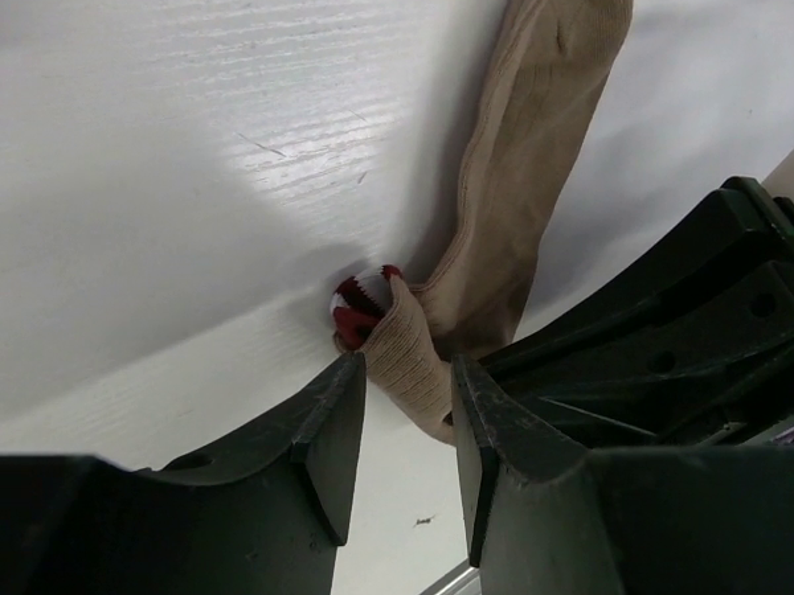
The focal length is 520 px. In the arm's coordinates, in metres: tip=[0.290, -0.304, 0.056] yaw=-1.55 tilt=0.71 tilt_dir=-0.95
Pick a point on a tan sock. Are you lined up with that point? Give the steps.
Tan sock: pixel (563, 33)
Going straight down, the gripper lands at: (339, 302)
Error right in the picture ≈ 0.091 m
Error up in the picture ≈ 0.082 m
Picture right, in the arm's axes = (cos(yaw), sin(yaw)) = (cos(-1.55), sin(-1.55)) = (0.021, -1.000)
Picture up, in the arm's axes = (-sin(yaw), cos(yaw)) = (1.000, 0.021)
Move = error right × picture right + error up × picture up = 0.091 × (0.021, -1.000) + 0.082 × (1.000, 0.021) = (0.084, -0.089) m
Target = tip + move = (0.290, -0.304) + (0.084, -0.089) = (0.374, -0.393) m
Length of the move = √(0.084² + (-0.089)²) = 0.122 m
Lined up (within 0.02 m)? 0.122 ≥ 0.02, so no
